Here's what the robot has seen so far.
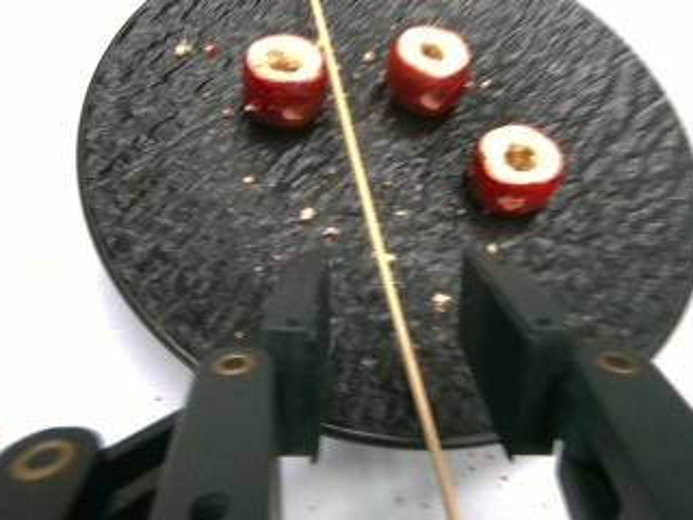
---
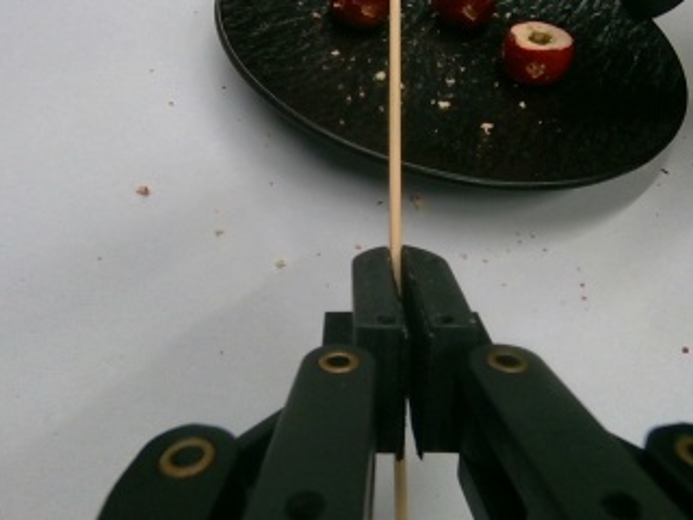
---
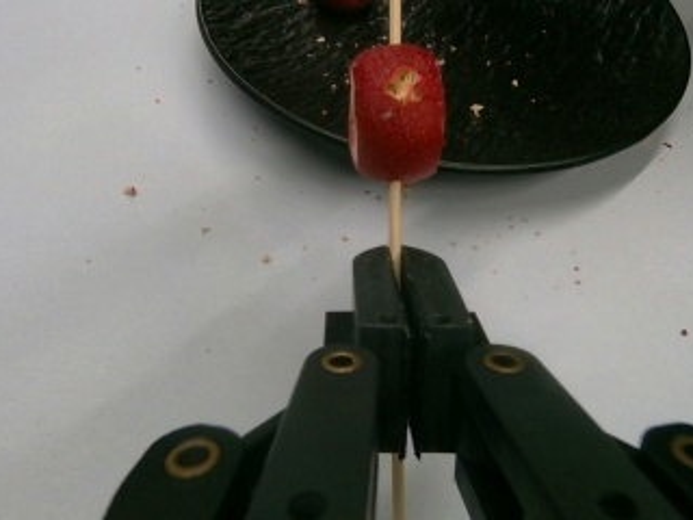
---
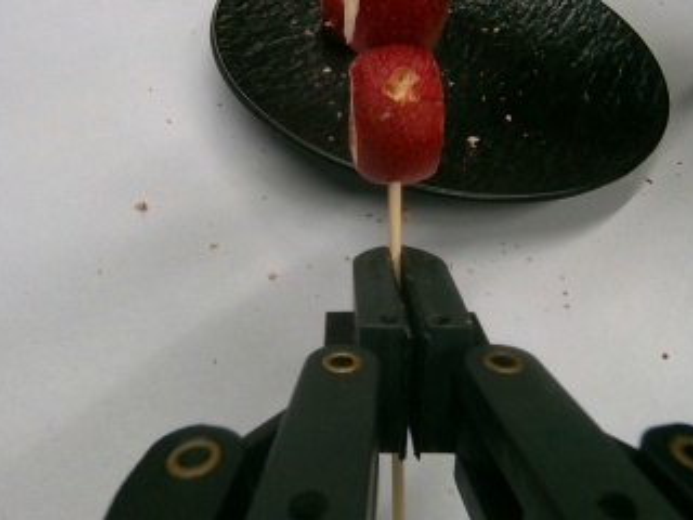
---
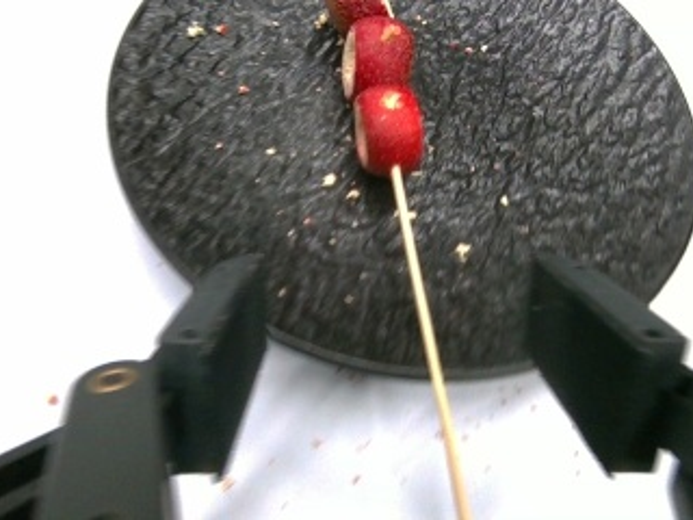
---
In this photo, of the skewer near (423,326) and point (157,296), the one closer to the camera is the skewer near (423,326).
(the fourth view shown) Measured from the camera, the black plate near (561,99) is 0.216 metres away.
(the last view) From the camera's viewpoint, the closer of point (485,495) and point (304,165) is point (485,495).
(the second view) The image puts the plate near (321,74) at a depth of 0.190 metres.
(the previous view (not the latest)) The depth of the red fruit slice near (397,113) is 0.089 metres.
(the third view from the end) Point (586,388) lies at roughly 0.136 metres from the camera.
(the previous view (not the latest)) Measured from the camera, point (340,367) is 0.073 metres away.
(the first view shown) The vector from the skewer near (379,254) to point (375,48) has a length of 0.093 metres.
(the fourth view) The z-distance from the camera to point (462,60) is 0.231 metres.
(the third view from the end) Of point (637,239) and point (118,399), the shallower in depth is point (118,399).
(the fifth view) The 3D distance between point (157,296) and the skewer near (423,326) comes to 0.084 metres.
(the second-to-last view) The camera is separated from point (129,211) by 0.169 metres.
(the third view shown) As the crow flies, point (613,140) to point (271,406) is 0.143 metres.
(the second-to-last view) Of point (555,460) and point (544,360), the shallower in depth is point (555,460).
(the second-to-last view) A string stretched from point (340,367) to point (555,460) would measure 0.033 metres.
